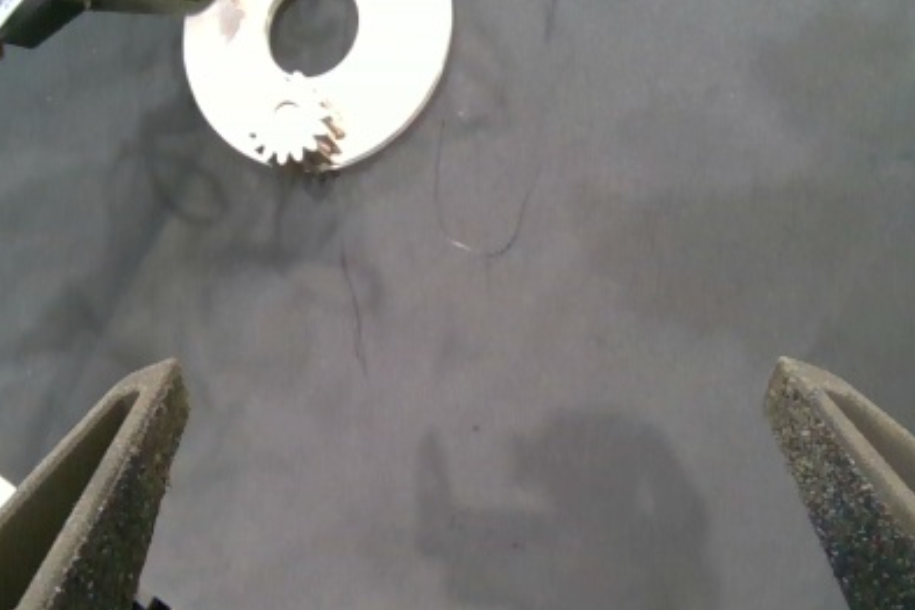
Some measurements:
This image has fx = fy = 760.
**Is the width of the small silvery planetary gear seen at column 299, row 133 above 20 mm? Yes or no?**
yes

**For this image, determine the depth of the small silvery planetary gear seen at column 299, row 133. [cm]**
35.7 cm

